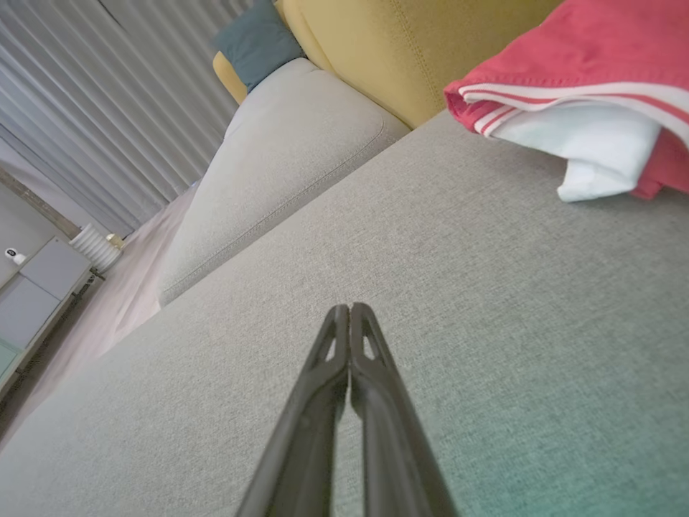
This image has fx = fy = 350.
Input: For the log: distance between the spot at pixel (317, 176) and the spot at pixel (493, 317) in mm? Number only.
Output: 462
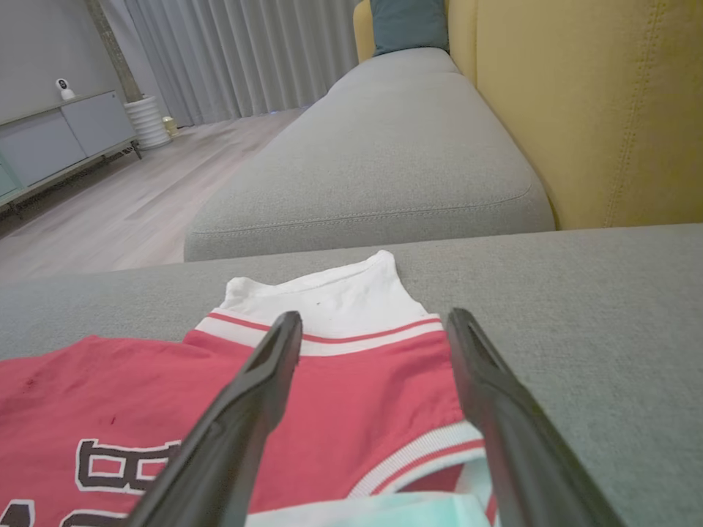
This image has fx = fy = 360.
Input: For the log: distance between the spot at pixel (85, 104) and the spot at pixel (409, 41) in mm? Number only.
Output: 2151
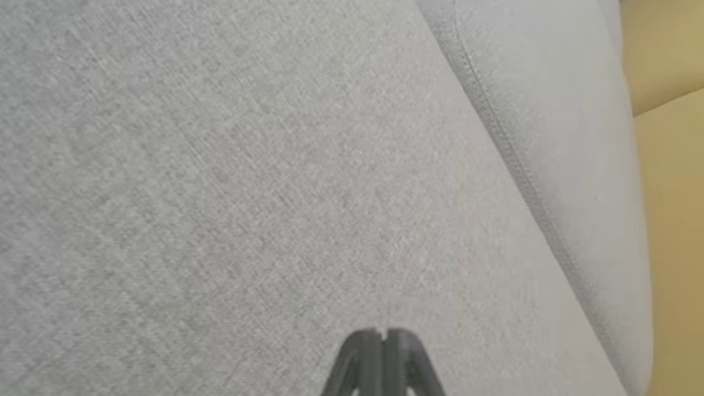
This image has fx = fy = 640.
Input: For the log: distance between the spot at pixel (664, 352) and the spot at pixel (407, 190) in mm? Number only.
Output: 752
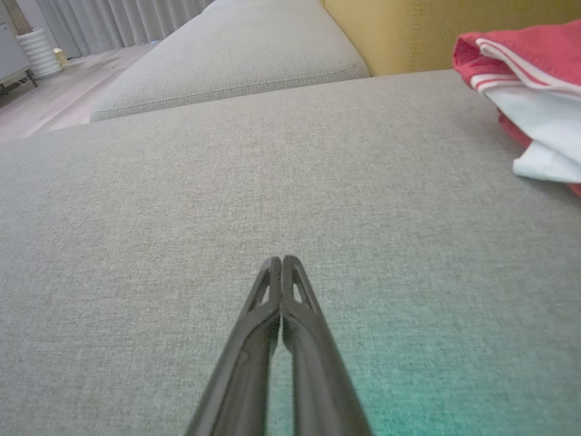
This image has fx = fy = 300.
Input: For the log: distance between the spot at pixel (50, 86) and the spot at pixel (540, 418) in mm? Number only.
Output: 3317
